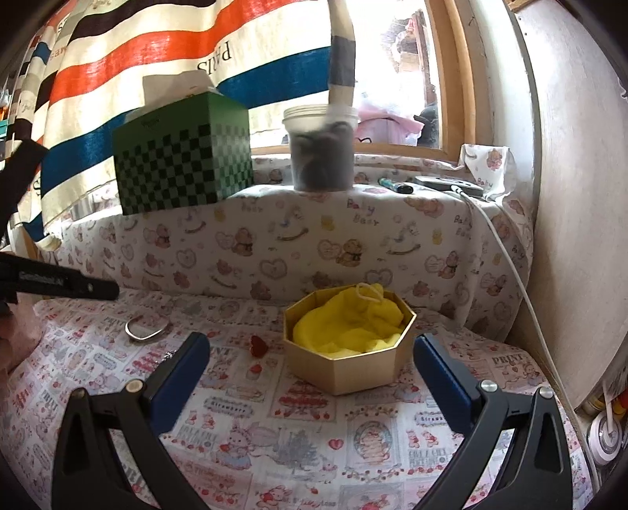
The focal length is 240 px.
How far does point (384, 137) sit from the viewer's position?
15.36 inches

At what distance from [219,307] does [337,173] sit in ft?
0.759

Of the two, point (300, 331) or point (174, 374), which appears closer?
point (174, 374)

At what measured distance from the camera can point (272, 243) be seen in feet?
0.950

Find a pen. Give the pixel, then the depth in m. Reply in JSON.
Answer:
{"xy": [393, 184], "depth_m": 0.274}

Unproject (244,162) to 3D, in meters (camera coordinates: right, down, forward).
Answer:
(-0.099, -0.149, 0.317)

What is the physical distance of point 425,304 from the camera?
0.302 metres

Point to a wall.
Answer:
(568,235)

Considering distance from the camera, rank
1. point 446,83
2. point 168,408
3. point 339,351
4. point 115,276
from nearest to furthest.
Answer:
point 168,408, point 339,351, point 446,83, point 115,276

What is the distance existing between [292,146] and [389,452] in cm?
31.9

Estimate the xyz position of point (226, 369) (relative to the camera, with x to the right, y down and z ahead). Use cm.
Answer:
(-8.4, 10.2, 20.8)

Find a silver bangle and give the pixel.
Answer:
[145,331]

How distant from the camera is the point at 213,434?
0.141m

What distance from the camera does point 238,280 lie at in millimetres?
318

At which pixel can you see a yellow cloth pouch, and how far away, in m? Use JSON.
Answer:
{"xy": [349, 329], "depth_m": 0.245}

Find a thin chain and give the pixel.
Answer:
(166,356)

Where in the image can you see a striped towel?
(157, 59)

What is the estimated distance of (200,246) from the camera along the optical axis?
0.303 meters

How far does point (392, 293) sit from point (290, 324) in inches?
4.42

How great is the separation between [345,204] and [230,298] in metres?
0.205

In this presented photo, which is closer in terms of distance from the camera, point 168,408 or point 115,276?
point 168,408

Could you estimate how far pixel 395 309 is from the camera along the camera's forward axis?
0.226 metres

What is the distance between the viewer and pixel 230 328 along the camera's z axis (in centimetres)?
26.9
